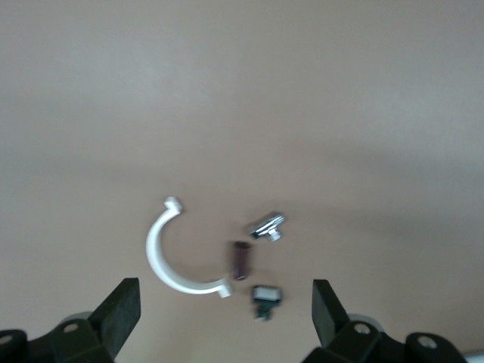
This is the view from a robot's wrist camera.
Give the horizontal offset in the image from the fingertips to the white curved clip at x=159, y=256. Answer in centimetres. Reply in plain English.
=> Best guess: 14.1 centimeters to the left.
What is the distance between the camera and the white curved clip at x=159, y=256 (centimetres)? Reply in plain English.
=> It's roughly 51.9 centimeters from the lens.
